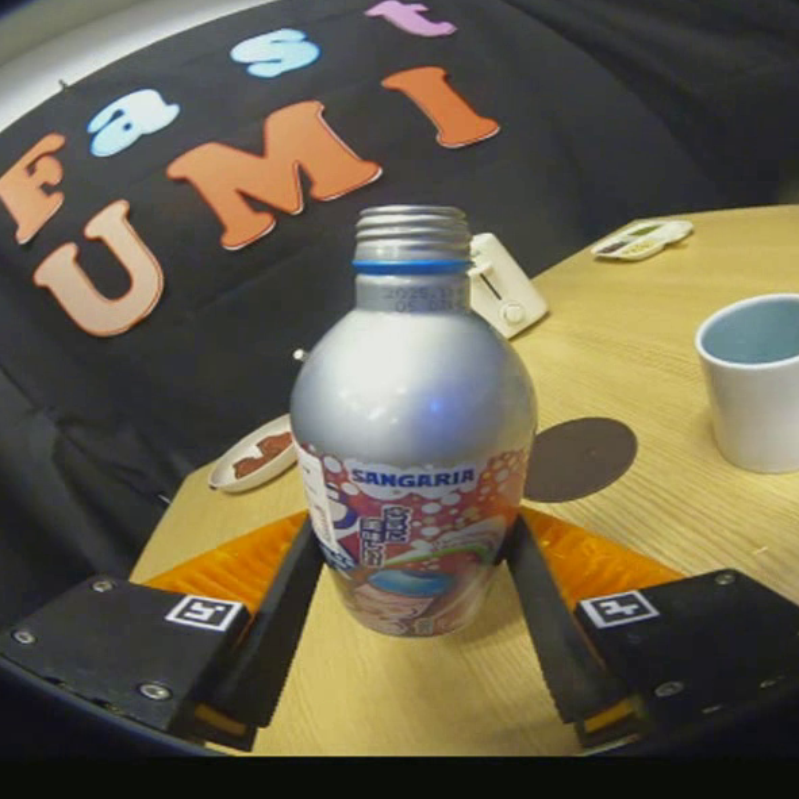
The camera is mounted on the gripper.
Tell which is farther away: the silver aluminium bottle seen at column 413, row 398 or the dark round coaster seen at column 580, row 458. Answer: The dark round coaster.
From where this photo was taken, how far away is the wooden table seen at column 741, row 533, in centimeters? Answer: 13.9 centimeters.
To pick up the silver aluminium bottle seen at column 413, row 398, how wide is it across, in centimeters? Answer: 6.0 centimeters.
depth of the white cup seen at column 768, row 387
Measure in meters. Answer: 0.129 meters.
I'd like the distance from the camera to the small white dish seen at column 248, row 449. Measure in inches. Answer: 25.8 inches.
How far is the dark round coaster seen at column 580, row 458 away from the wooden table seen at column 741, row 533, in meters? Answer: 0.126 meters.
